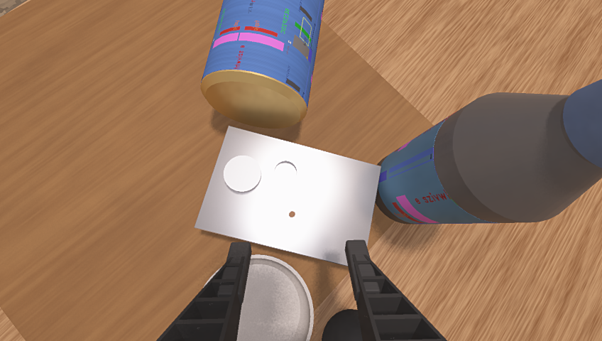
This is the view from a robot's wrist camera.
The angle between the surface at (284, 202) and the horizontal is 0 deg.
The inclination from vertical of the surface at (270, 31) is 82 deg.
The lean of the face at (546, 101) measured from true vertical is 32 deg.
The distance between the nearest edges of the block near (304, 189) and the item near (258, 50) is 0.4 inches.
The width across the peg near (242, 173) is 1.0 inches.
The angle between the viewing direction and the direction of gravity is 14 deg.
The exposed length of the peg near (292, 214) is 0.3 inches.
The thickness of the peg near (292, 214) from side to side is 0.2 inches.
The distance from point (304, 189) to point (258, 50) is 3.7 inches.
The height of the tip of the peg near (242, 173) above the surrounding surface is 0.3 inches.
